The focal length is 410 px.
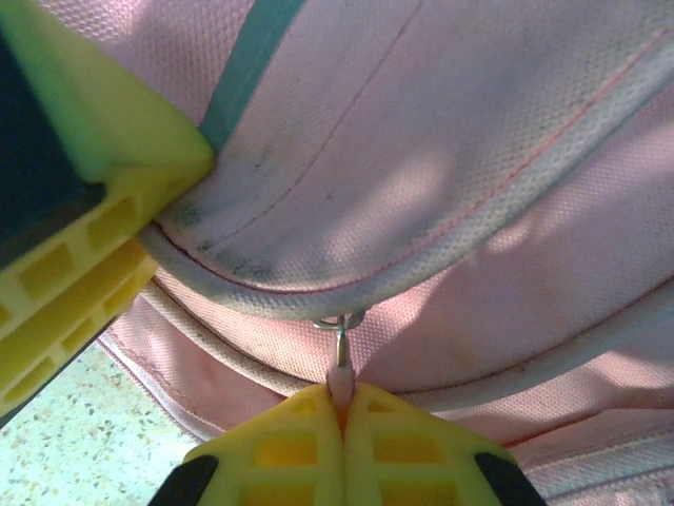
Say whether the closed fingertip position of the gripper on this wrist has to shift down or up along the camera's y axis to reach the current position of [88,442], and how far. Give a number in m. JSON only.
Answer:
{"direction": "down", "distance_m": 0.047}

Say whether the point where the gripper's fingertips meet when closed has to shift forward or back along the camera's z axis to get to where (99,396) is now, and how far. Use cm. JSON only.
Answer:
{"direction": "forward", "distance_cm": 9.0}

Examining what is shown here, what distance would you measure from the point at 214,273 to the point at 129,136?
0.101ft

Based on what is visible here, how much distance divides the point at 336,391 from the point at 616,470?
0.071 meters

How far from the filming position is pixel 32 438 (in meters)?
0.183

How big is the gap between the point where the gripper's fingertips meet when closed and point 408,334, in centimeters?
2.3

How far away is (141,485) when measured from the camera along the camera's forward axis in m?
0.173

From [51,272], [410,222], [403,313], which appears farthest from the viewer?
[403,313]

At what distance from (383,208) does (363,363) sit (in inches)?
1.74

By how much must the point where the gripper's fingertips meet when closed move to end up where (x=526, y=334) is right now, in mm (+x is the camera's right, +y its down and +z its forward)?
(41, -17, 1)

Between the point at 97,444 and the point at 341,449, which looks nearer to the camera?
the point at 341,449

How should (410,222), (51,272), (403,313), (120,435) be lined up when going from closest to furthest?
(51,272) → (410,222) → (403,313) → (120,435)

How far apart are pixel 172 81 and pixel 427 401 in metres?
0.092

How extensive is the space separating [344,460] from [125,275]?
0.056 meters

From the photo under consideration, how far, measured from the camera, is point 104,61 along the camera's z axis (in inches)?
2.61

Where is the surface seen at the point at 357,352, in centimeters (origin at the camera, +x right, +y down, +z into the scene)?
(0.5, 2.4, 10.3)

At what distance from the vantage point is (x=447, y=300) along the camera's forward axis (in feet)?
0.316

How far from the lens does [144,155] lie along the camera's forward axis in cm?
6.1

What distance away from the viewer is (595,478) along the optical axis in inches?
3.89

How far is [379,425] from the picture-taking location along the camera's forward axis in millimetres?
72

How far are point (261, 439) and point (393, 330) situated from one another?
43mm

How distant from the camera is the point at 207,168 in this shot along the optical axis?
8.2cm

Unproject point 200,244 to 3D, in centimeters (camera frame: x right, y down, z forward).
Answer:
(-2.8, -0.3, 8.3)

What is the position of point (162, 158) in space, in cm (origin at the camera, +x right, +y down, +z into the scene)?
(-2.8, -1.6, 6.6)

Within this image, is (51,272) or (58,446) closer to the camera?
(51,272)

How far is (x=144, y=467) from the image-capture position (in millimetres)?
174
